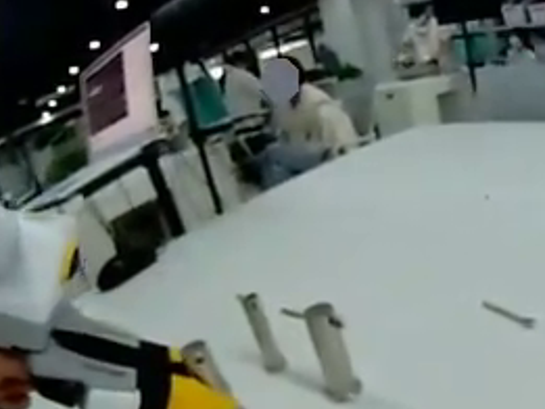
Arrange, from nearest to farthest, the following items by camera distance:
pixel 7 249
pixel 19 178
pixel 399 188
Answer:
pixel 7 249 < pixel 399 188 < pixel 19 178

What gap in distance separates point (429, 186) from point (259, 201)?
0.331 metres

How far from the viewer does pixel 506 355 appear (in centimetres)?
24.9

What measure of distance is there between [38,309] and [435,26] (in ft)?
16.214

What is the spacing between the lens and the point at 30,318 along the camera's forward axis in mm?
201

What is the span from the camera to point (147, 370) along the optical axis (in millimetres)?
245

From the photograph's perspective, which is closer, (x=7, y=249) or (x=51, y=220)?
(x=7, y=249)

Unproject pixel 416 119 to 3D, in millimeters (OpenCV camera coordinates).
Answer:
(1135, -722, 3454)

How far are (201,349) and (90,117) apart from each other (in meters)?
0.947

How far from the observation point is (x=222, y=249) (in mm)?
648

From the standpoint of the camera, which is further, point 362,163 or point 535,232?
point 362,163

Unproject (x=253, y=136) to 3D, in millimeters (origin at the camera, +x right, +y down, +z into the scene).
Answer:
(-167, -564, 3659)

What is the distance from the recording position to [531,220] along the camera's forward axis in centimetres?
43.6

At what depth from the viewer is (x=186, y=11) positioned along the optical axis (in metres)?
2.008

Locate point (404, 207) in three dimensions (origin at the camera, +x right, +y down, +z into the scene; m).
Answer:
(0.179, 0.002, 0.589)

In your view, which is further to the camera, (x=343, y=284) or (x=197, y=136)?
(x=197, y=136)

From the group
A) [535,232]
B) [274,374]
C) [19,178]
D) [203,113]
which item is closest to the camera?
[274,374]

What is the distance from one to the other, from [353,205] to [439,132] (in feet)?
1.782

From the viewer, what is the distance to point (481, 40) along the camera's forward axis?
3.788 metres

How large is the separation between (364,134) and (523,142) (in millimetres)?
1736

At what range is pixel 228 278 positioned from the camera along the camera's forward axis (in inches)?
21.00

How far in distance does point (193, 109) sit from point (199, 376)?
1.959m

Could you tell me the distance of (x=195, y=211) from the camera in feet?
7.808
